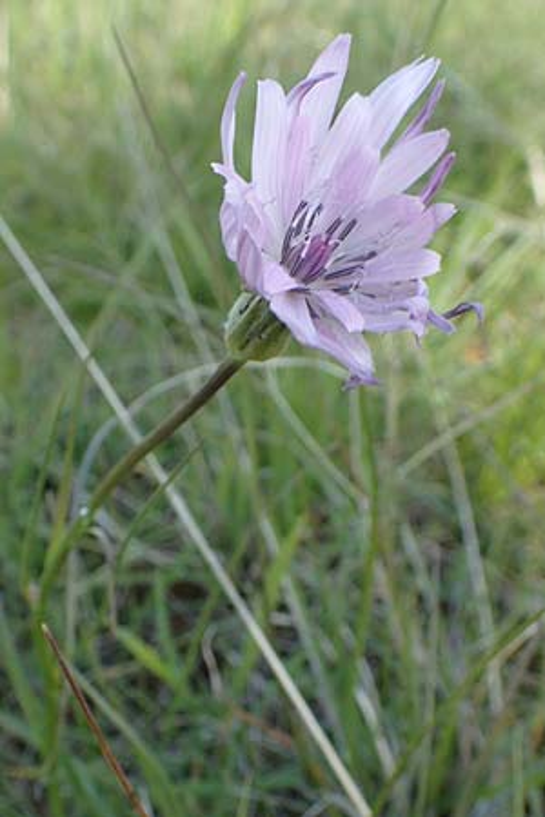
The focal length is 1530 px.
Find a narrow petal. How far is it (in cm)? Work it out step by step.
Location: (269, 146)
Endpoints: (269, 80), (277, 227)
Apparent span = sqrt((277 - 269)^2 + (227 - 80)^2) = 147 px
Real span: about 1.7 cm
Depth = focal length * real span / apparent span = 1530 * 1.7 / 147 = 17.7 cm
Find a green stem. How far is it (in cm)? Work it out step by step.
Location: (126, 471)
Endpoints: (37, 612), (229, 358)
Apparent span = sqrt((229 - 37)^2 + (612 - 358)^2) = 318 px
Real span: about 3.7 cm
Depth = focal length * real span / apparent span = 1530 * 3.7 / 318 = 17.8 cm
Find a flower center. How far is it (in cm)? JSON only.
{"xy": [311, 246], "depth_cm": 18.4}
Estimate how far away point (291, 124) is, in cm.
17.5
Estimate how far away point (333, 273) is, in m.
0.18
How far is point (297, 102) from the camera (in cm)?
17.5
